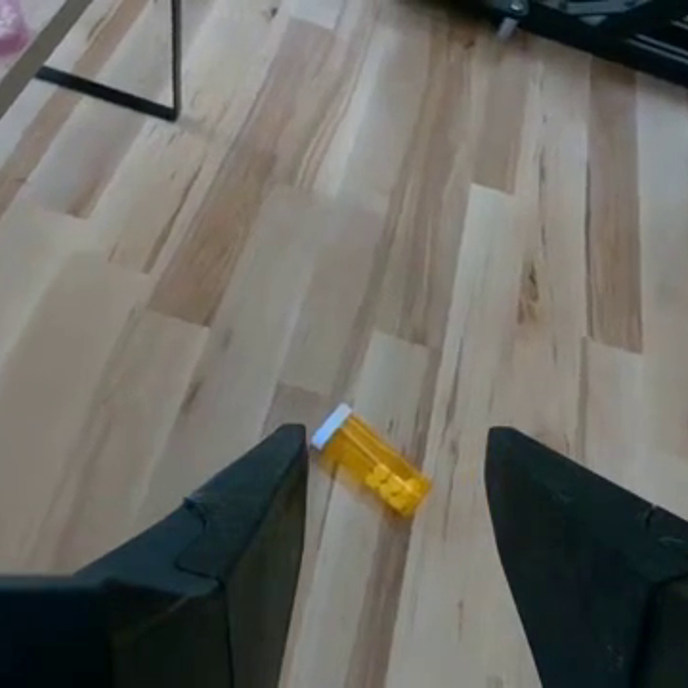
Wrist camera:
Which side would I find the yellow bottle near (344, 440) on relative to my fingers, left or right?
A. left
B. right
Answer:
A.
How much farther forward along the tool axis is the yellow bottle near (344, 440) than the fingertips?
A. 18.2 centimeters
B. 39.2 centimeters
C. 3.9 centimeters
D. 8.5 centimeters
Answer:
A.
